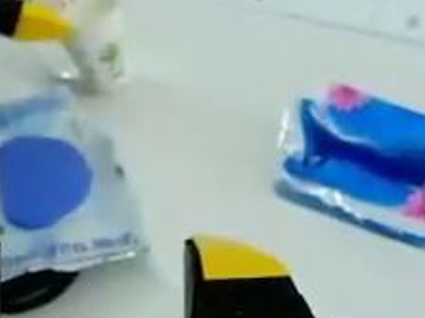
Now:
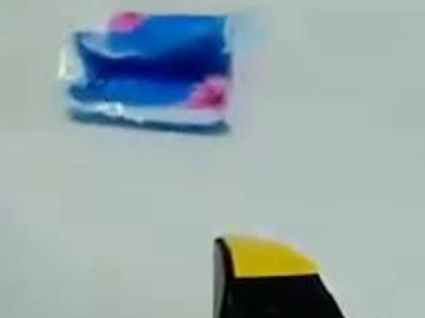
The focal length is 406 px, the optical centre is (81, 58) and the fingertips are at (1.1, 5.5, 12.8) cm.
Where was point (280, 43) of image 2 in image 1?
out of view
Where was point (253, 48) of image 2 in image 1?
out of view
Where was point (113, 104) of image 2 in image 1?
[331, 190]
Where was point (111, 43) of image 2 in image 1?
[335, 120]
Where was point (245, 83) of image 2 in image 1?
out of view
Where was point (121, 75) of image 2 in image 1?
[340, 158]
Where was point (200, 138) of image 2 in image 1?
[413, 251]
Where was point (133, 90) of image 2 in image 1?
[350, 179]
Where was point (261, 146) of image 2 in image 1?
out of view
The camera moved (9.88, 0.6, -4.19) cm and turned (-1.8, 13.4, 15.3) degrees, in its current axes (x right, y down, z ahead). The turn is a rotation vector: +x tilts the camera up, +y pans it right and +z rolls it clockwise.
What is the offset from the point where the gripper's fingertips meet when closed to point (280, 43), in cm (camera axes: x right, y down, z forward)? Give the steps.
In image 1: out of view, so can't triangulate
Estimated depth ≈ 27.0 cm
Right of the camera ≈ 14.4 cm
Down from the camera ≈ -1.1 cm
Offset = (right, down, depth) - fingertips = (14.4, -1.1, 27.0) - (1.1, 5.5, 12.8) = (13.3, -6.6, 14.2) cm
If I closed now, would that point be between the fingertips? no
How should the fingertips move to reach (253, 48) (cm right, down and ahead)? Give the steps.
In image 1: out of view, so can't triangulate
Estimated depth ≈ 27.8 cm
Right of the camera ≈ 12.6 cm
Down from the camera ≈ -0.7 cm
Offset = (right, down, depth) - fingertips = (12.6, -0.7, 27.8) - (1.1, 5.5, 12.8) = (11.5, -6.2, 15.0) cm
If I closed now, would that point be between the fingertips? no
